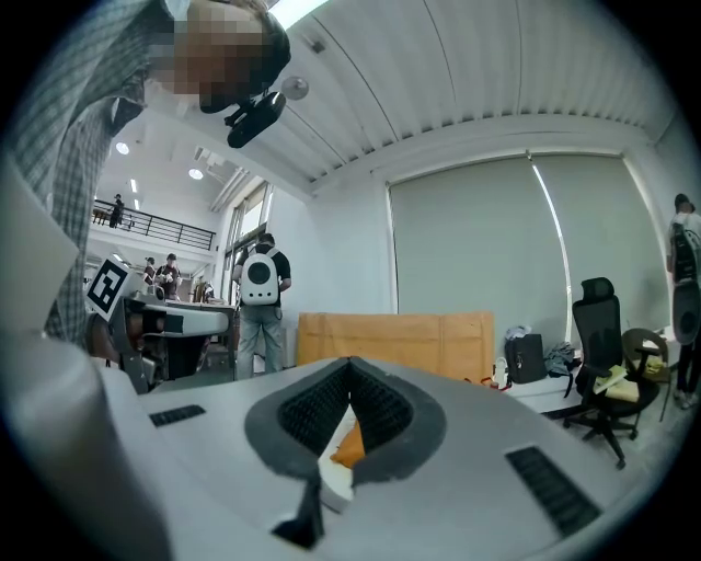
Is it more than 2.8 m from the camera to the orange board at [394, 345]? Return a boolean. false
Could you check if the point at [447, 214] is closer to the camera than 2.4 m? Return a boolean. true
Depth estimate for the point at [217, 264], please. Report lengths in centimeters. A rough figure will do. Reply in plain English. From where the picture was taken, the point at [217, 264] is about 470 cm away.
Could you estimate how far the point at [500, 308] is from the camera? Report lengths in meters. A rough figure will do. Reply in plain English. From where the picture was taken, the point at [500, 308] is about 1.13 m away.
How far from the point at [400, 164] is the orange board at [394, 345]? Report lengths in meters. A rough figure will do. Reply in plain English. The segment joining the orange board at [394, 345] and the point at [400, 164] has a length of 1.93 m.
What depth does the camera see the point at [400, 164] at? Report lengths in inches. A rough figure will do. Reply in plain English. The estimated depth of the point at [400, 164] from the camera is 65 in.
